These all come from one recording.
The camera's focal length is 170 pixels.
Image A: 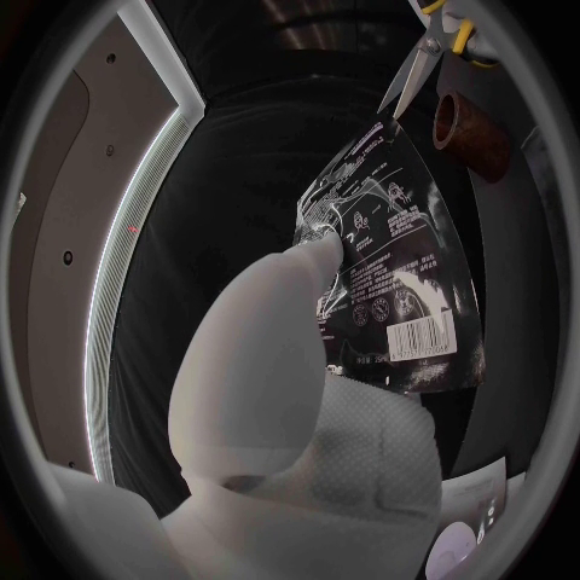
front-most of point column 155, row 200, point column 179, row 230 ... Point column 179, row 230
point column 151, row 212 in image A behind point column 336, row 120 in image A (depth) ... 28.6 cm
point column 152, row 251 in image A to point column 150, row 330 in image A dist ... 41.0 cm
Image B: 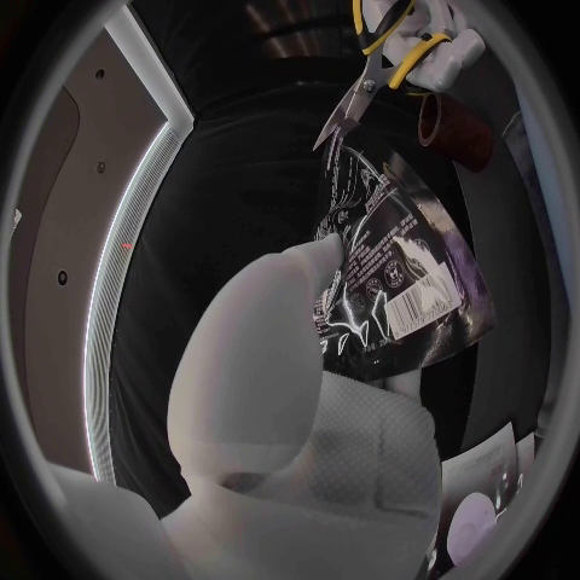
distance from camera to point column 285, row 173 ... 65.3 cm
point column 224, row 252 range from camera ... 65.7 cm
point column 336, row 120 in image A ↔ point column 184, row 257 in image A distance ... 92.8 cm
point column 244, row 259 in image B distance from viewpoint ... 62.4 cm
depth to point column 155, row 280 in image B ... 75.0 cm
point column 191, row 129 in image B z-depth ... 102.9 cm
